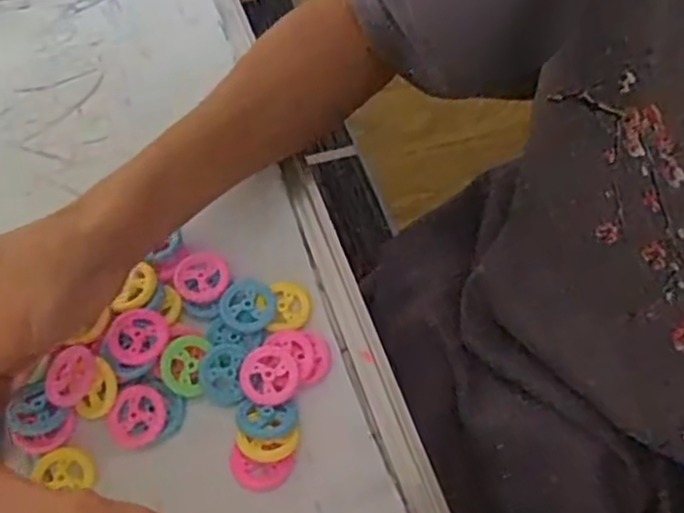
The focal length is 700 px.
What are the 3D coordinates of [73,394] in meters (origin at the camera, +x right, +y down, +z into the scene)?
(-0.131, 0.067, 0.341)

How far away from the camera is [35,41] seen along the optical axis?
47.8 centimetres

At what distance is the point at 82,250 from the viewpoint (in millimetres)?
307

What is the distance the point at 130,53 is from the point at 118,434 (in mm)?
261

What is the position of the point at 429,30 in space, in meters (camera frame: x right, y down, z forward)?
(0.052, -0.135, 0.419)

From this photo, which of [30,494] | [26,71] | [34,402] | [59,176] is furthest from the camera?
[26,71]

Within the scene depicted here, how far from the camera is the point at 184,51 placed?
1.560ft

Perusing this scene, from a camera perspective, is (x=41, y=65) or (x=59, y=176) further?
(x=41, y=65)

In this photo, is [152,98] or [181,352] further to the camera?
[152,98]

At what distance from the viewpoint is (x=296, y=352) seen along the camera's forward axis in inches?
14.21

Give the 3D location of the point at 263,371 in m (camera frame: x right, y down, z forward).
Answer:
(-0.039, 0.058, 0.352)

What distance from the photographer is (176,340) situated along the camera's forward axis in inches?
13.93

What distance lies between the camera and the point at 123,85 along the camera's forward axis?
45.7cm

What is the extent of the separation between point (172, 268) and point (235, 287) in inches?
1.49

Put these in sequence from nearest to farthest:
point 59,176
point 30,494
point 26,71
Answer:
1. point 30,494
2. point 59,176
3. point 26,71

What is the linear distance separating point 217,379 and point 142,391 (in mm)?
37

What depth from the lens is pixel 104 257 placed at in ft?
1.033

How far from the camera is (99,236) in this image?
0.313 meters

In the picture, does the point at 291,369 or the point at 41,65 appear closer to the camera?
the point at 291,369

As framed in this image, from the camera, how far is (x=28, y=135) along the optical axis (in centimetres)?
43.7

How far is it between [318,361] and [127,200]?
12.5 cm
